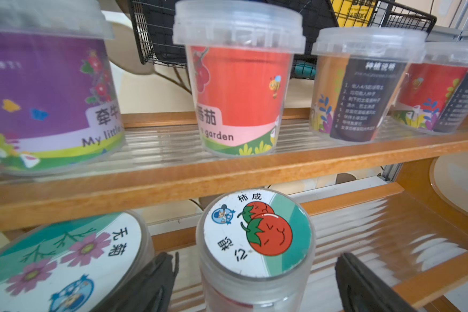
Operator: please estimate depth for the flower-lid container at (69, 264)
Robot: approx. 9.7 cm
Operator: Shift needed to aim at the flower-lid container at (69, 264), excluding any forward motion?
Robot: left 10.2 cm / down 0.3 cm
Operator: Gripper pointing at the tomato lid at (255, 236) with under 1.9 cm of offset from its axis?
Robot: yes
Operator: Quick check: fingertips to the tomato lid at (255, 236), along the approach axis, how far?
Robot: approx. 2.2 cm
